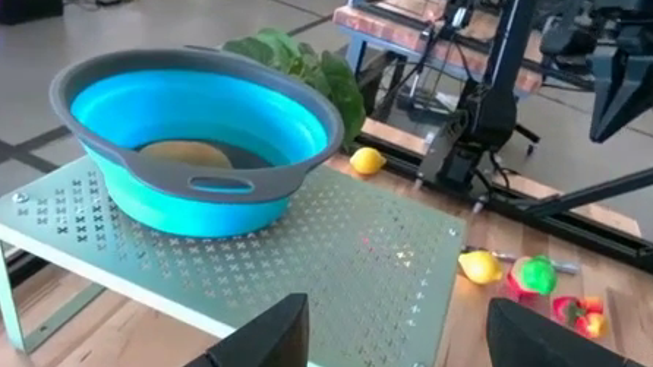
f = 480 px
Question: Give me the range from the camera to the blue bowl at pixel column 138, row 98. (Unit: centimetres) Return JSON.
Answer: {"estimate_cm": 38.6}

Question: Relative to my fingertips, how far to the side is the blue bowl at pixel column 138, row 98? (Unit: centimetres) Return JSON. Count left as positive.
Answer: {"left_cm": 18.8}

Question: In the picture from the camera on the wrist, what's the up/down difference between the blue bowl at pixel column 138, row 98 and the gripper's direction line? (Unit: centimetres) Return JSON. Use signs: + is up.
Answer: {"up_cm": 3.4}

